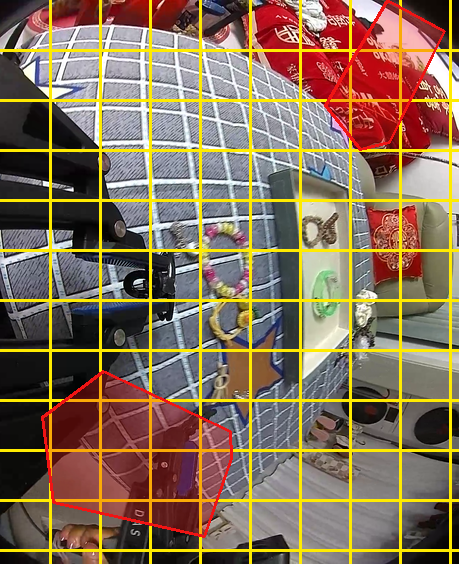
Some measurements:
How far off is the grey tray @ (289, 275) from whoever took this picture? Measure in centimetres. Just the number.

25.4

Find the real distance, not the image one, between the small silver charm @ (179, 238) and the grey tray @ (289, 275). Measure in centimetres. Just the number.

14.2

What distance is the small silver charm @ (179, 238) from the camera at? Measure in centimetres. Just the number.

18.2

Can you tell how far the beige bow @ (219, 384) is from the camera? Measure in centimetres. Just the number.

22.2

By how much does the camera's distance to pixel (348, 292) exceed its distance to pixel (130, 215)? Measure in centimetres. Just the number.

22.7

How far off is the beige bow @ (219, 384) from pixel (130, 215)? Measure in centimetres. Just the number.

19.1

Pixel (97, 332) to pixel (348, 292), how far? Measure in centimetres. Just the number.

43.9

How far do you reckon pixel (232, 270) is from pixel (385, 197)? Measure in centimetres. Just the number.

132.4

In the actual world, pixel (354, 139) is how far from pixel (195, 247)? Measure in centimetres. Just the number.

103.2

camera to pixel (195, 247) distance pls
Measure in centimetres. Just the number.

18.8

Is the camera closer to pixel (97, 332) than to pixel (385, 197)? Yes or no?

Yes

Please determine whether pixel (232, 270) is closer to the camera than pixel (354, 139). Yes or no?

Yes

